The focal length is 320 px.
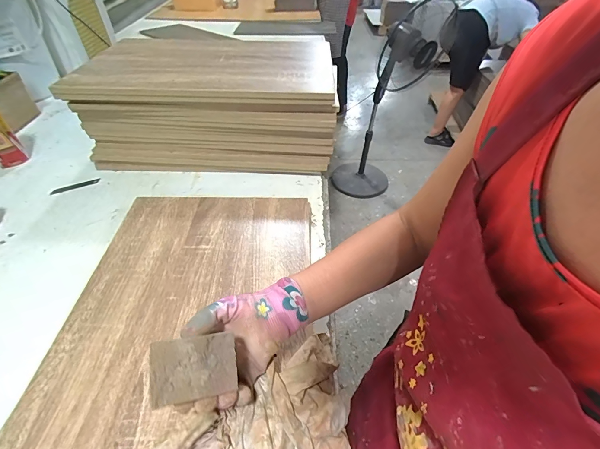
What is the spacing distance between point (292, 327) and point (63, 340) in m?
0.322

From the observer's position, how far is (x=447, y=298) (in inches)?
9.67

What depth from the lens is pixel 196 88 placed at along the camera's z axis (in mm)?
639

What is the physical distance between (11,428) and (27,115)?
0.968 m

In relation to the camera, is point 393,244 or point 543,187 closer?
point 543,187

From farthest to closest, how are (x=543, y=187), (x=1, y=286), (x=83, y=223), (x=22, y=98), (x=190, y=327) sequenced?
1. (x=22, y=98)
2. (x=83, y=223)
3. (x=1, y=286)
4. (x=190, y=327)
5. (x=543, y=187)

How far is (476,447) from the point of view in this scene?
0.617 feet

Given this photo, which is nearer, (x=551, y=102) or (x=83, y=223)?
(x=551, y=102)

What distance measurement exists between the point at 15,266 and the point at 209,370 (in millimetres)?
516

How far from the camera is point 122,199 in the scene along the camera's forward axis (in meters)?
0.705

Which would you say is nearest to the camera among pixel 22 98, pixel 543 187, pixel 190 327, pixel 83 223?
pixel 543 187

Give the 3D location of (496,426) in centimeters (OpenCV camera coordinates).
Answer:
(11.1, 11.4, 18.3)

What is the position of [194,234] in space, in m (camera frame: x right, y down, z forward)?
(-0.191, 0.018, 0.585)

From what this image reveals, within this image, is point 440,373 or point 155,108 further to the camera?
point 155,108

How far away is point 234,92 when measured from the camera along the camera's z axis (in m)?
0.634

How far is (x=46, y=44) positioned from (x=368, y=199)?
5.620ft

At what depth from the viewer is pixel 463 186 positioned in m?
0.268

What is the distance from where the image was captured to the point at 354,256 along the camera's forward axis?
1.277ft

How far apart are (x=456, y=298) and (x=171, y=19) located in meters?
2.645

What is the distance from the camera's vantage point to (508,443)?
0.560ft

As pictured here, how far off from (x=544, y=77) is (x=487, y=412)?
0.685 ft

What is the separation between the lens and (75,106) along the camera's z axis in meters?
0.676

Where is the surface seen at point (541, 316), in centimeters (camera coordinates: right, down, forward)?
(12.9, 4.9, 17.2)
